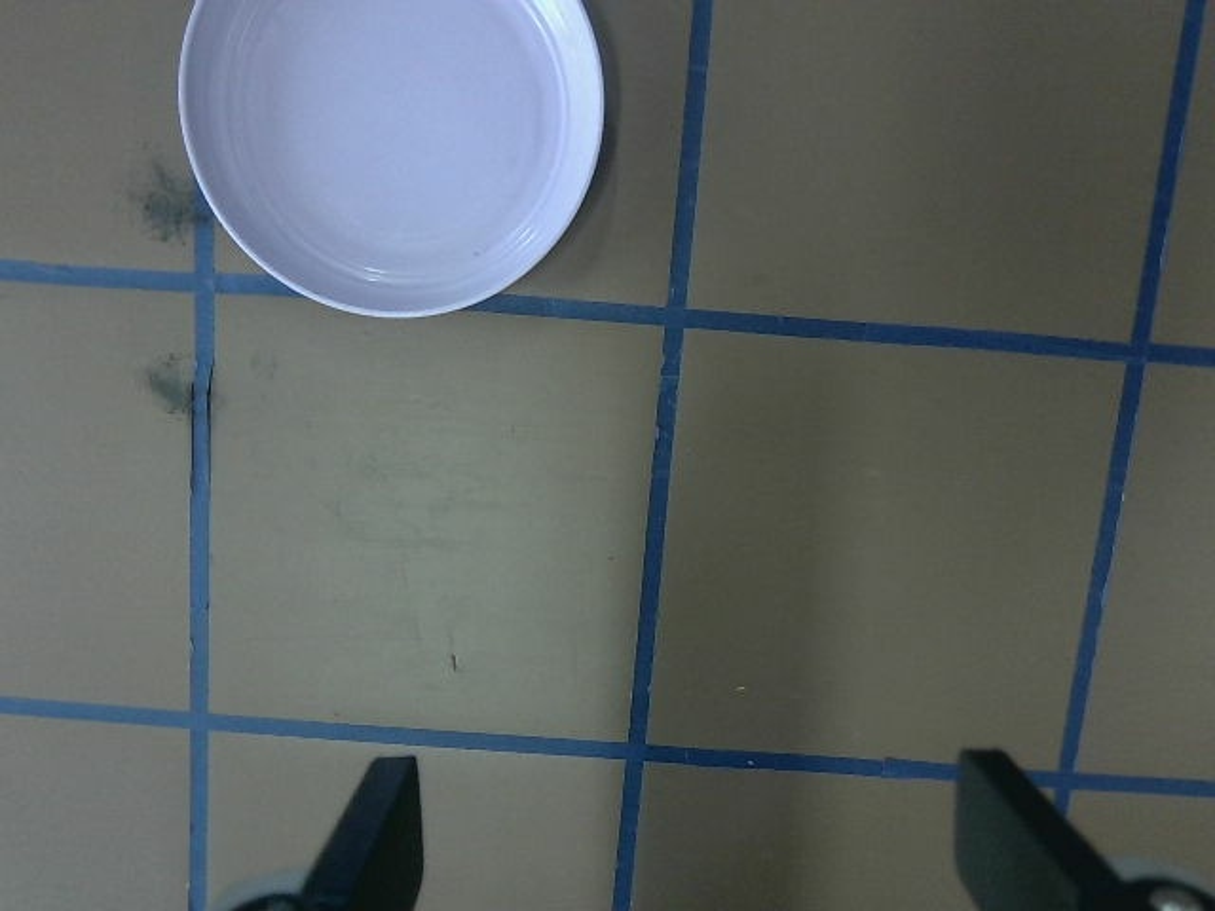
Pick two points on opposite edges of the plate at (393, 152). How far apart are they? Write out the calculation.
Physical span ≈ 19.1 cm
Opposite edges: (190, 158), (597, 158)
Span in the image = 597 - 190 = 407 px
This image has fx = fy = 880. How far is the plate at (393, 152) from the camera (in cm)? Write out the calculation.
Depth = focal length * physical span / span in the image = 880 * 19.1 / 407 = 41.3 cm
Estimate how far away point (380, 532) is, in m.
0.465
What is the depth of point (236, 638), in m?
0.473
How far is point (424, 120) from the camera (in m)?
0.431
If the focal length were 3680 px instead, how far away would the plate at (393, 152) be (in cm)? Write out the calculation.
Depth = focal length * physical span / span in the image = 3680 * 19.1 / 407 = 172.7 cm
